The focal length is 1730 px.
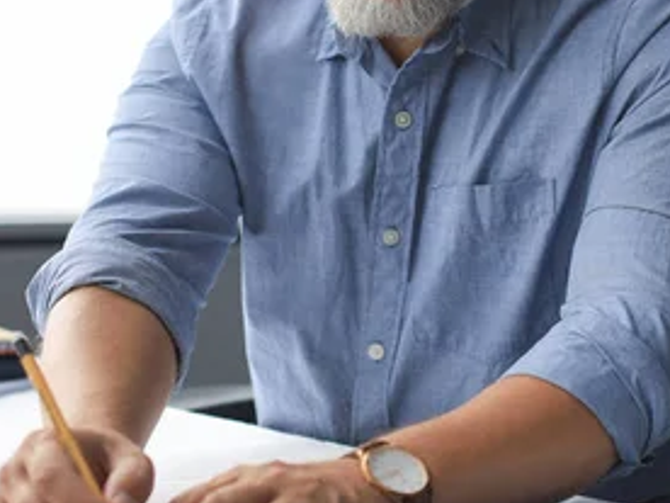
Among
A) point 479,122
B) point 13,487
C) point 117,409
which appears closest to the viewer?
point 13,487

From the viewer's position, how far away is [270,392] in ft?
6.08

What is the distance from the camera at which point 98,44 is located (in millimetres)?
3199

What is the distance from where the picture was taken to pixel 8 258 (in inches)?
118

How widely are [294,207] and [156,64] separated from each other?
0.23 metres

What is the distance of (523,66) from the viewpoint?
170 centimetres

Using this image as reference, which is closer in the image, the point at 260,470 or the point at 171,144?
the point at 260,470

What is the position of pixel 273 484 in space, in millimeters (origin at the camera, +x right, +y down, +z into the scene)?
(-38, 143, 1071)

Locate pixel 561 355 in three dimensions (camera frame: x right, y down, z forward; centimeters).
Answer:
(17, 8, 132)

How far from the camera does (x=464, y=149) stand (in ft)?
5.59

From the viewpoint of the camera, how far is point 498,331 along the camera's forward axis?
5.56 ft

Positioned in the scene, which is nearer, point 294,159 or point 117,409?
point 117,409

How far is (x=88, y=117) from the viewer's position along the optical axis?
3.22m

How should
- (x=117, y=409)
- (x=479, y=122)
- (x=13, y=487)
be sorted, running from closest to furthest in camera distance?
(x=13, y=487)
(x=117, y=409)
(x=479, y=122)

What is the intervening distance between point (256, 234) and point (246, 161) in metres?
0.08

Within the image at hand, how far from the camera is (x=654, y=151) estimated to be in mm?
1517

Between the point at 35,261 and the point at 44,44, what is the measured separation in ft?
1.38

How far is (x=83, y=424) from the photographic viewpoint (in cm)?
134

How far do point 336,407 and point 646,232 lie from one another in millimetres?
464

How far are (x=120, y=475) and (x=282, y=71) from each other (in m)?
0.78

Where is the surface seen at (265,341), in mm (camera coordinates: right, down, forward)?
(-73, 95, 1841)

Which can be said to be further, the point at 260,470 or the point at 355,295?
the point at 355,295

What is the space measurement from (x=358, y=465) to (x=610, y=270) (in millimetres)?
377
